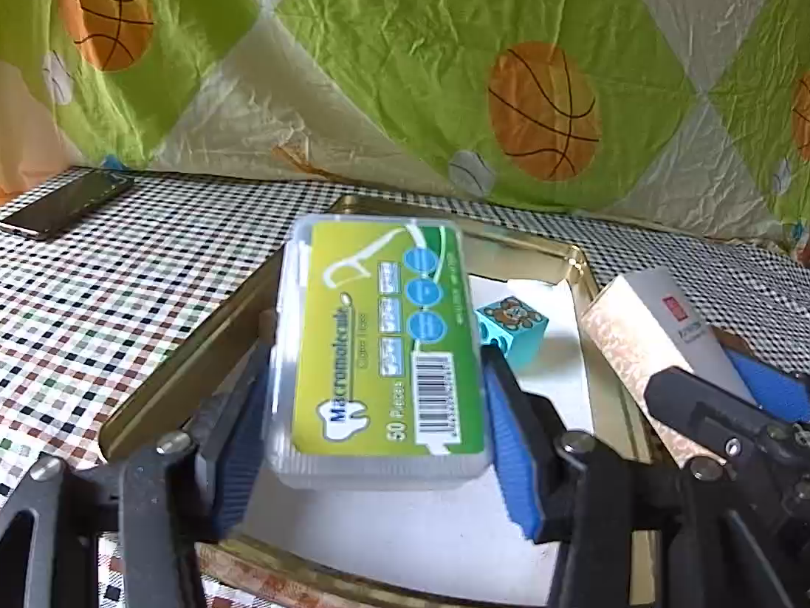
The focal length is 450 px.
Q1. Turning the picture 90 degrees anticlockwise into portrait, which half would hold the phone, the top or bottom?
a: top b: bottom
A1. b

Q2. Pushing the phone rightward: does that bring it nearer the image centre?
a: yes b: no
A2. a

